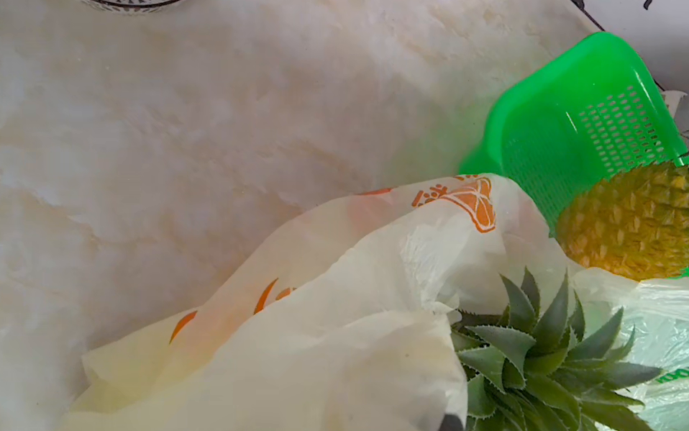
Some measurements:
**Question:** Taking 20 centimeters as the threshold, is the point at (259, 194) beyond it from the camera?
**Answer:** Yep.

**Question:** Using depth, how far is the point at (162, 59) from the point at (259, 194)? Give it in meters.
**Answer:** 0.113 meters.

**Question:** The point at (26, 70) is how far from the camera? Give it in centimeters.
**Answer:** 33.2 centimeters.

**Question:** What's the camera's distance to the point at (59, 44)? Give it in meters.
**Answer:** 0.340 meters.

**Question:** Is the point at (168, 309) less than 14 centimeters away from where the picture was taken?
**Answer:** Nope.

